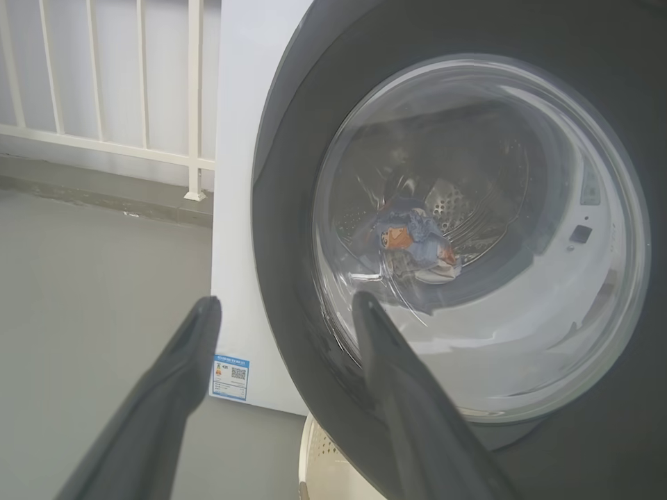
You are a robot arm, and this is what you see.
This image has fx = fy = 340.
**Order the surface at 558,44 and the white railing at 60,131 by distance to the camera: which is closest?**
The surface at 558,44.

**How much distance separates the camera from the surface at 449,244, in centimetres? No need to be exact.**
55 cm.

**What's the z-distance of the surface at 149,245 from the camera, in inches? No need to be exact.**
45 in.

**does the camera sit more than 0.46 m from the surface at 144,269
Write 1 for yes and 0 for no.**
1

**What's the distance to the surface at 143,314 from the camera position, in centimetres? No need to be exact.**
83 cm.

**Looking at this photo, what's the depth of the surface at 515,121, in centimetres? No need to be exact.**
43 cm.

